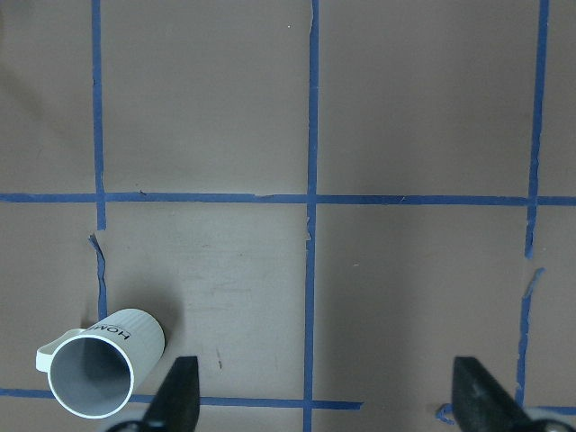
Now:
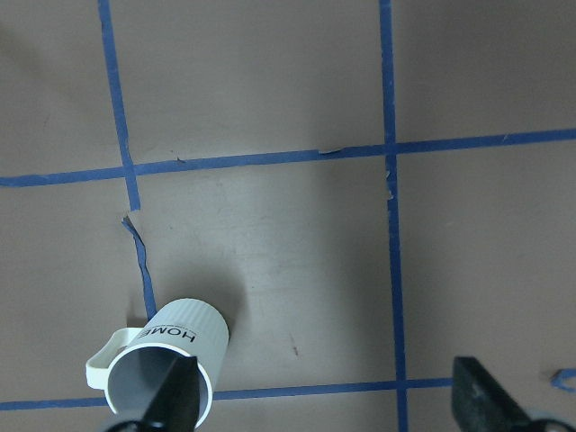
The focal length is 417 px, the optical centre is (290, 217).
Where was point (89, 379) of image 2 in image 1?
[37, 363]
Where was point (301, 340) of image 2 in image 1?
[226, 355]
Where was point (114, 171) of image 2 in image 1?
[88, 196]
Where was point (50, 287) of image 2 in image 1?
[21, 287]
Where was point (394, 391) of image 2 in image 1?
[301, 409]
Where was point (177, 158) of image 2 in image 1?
[140, 191]
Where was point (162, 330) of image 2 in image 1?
[103, 327]
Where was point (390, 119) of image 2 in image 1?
[312, 176]
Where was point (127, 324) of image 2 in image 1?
[80, 326]
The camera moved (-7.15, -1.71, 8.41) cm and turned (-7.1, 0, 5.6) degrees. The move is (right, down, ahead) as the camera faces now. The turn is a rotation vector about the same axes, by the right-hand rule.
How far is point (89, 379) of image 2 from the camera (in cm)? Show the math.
Match in image 1: (37, 363)
Lens distortion: small
Corrected for the turn = (37, 363) rotated by (7.1, 0, -5.6) degrees = (59, 330)
Disparity in y = 330 - 379 = -49 px
Pixels from centre = 330 - 217 = 113 px
Depth = (focal length * move down - pixels from centre * move ahead) / disparity = (417 * (-1.71) - 113 * 8.41) / (-49) = (-713.07 - 950.33) / (-49) = -1663.4 / (-49) = 33.9 cm
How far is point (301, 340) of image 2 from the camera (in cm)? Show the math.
Match in image 1: (226, 355)
Lens distortion: small
Corrected for the turn = (226, 355) rotated by (7.1, 0, -5.6) degrees = (239, 305)
Disparity in x = 239 - 301 = -62 px
Pixels from centre = 239 - 290 = -51 px
Depth = (focal length * move right - pixels from centre * move ahead) / disparity = (417 * (-7.15) - (-51) * 8.41) / (-62) = (-2981.55 - (-428.91)) / (-62) = -2552.64 / (-62) = 41.2 cm
